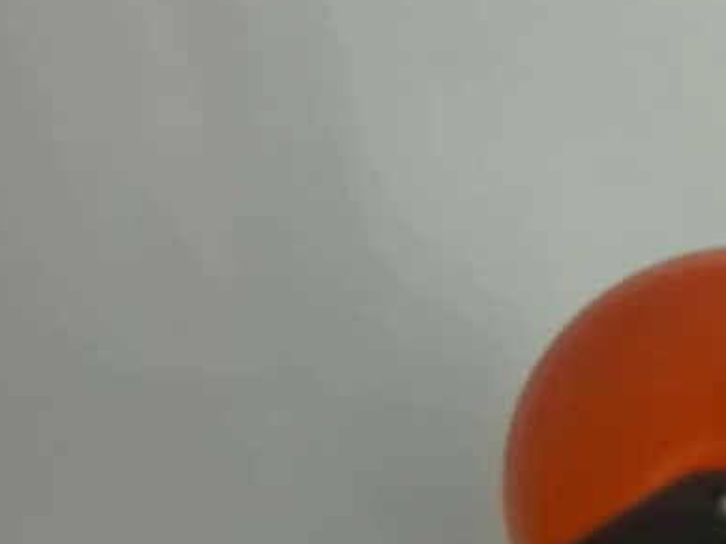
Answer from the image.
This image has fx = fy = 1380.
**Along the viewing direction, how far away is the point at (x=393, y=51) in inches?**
13.1

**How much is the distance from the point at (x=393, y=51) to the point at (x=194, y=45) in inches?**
1.8

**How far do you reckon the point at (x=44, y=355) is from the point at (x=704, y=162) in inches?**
6.8

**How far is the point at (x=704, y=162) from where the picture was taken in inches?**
13.4

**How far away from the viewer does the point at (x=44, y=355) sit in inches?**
14.6

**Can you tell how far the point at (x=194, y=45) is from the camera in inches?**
13.2

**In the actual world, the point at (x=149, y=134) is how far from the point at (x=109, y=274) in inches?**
1.5

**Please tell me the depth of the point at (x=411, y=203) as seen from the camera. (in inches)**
13.7

